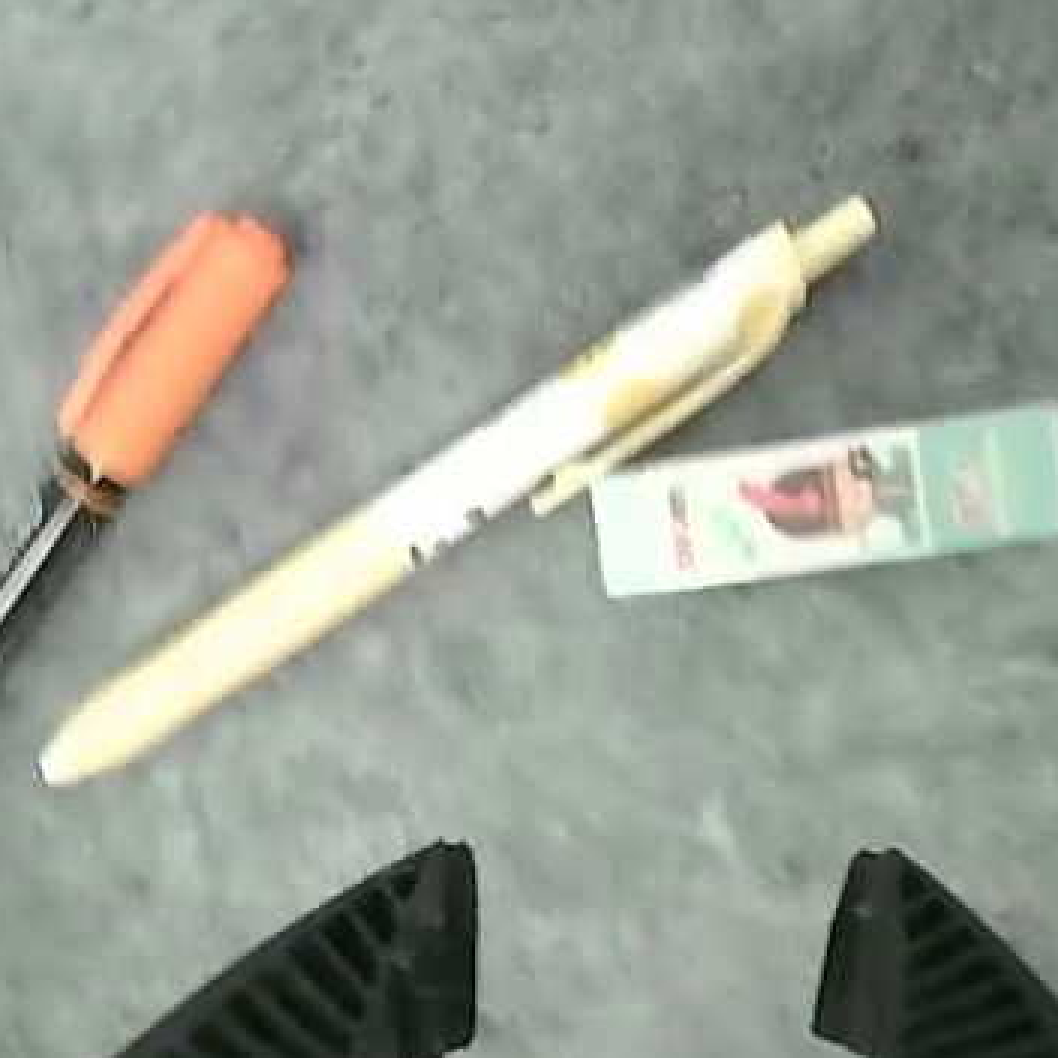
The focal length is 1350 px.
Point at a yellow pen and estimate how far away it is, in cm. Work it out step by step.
Pixel: (437, 500)
Edge pixels: (50, 784), (872, 224)
Apparent size = sqrt((872 - 50)^2 + (784 - 224)^2) = 995 px
Actual size ≈ 14.4 cm
Depth = focal length * actual size / apparent size = 1350 * 14.4 / 995 = 19.5 cm
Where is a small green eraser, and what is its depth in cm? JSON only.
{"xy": [831, 494], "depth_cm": 17.3}
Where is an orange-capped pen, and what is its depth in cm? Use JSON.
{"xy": [7, 638], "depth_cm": 20.9}
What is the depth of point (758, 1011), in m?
0.195
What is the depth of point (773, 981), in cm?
19.5
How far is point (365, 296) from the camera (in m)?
0.199
